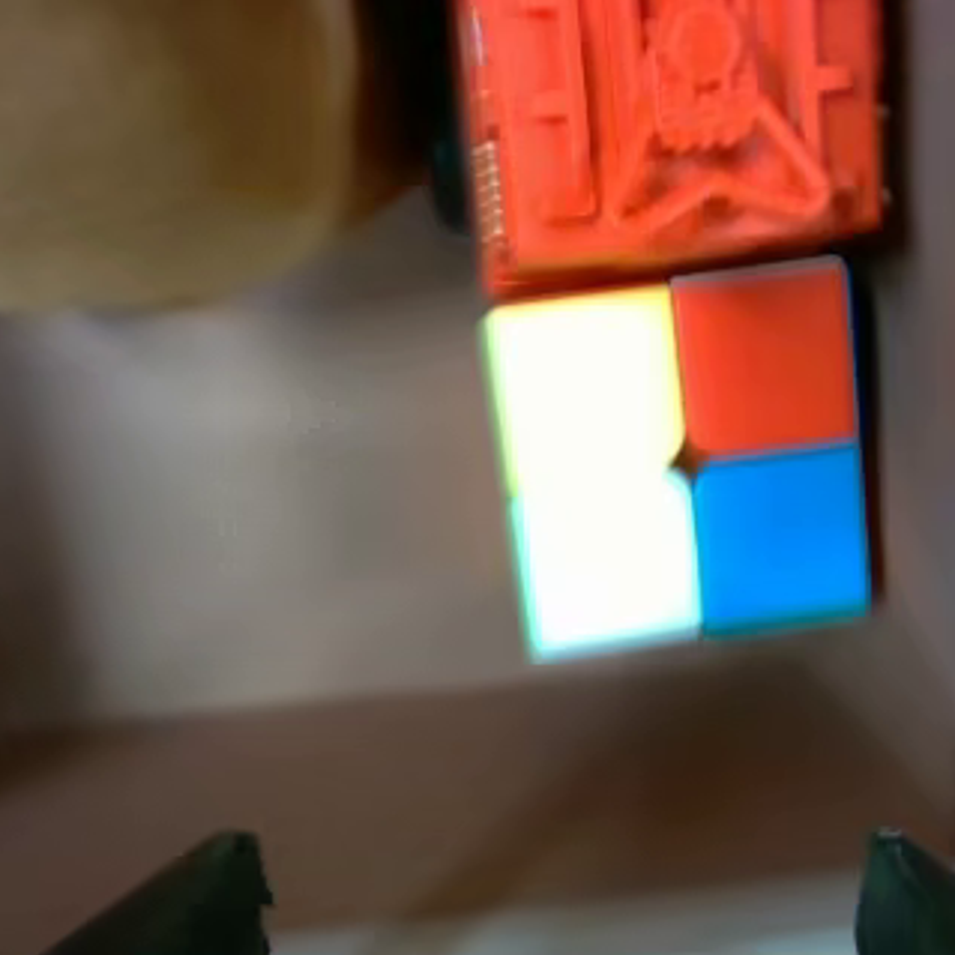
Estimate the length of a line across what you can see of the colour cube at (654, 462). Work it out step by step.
Real size ~ 4.8 cm
Edges: (508, 482), (859, 436)
Size in the image = sqrt((859 - 508)**2 + (482 - 436)**2) = 354 px
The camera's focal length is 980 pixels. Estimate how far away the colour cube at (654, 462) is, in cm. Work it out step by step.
Distance = focal length * real size / size in the image = 980 * 4.8 / 354 = 13.3 cm
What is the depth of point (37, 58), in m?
0.10
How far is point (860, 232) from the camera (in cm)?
11.8
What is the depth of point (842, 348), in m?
0.13
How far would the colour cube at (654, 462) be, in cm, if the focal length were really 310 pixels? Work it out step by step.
Distance = focal length * real size / size in the image = 310 * 4.8 / 354 = 4.2 cm
